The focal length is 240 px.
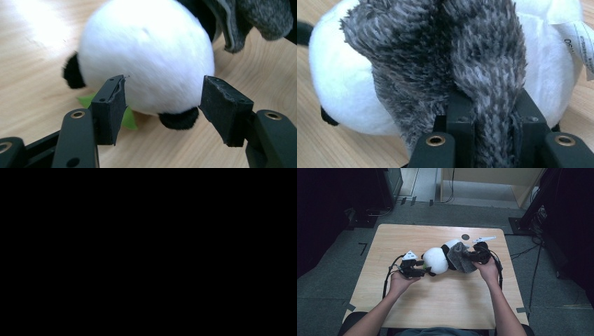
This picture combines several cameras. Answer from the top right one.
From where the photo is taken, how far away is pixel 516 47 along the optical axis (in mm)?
83

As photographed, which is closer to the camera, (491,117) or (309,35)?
(491,117)

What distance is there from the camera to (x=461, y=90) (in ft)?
0.305

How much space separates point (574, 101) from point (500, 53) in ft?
0.560

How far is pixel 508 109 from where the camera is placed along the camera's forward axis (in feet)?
0.268

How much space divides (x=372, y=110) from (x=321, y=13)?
0.294 m

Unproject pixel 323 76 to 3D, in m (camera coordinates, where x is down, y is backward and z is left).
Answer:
(-0.005, -0.177, 0.086)

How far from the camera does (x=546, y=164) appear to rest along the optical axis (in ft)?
0.220

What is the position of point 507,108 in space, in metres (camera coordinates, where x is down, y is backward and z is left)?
(0.008, -0.082, -0.022)

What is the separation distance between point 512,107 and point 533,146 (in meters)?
0.015

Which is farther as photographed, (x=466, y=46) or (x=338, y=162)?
(x=338, y=162)

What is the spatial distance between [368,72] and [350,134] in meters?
0.131

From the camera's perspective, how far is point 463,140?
7.7 centimetres

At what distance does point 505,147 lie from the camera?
0.262ft

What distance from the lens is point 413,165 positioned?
61mm

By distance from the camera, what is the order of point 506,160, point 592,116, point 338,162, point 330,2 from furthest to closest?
point 330,2 → point 338,162 → point 592,116 → point 506,160

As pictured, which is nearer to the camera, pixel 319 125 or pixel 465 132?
pixel 465 132

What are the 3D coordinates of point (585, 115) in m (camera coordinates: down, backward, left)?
(0.029, -0.206, -0.129)

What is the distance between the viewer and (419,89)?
99 mm

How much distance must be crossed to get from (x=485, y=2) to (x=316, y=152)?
265 mm

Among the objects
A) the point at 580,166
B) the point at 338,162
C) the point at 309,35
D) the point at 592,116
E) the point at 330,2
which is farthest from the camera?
the point at 330,2

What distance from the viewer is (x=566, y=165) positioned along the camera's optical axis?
58mm
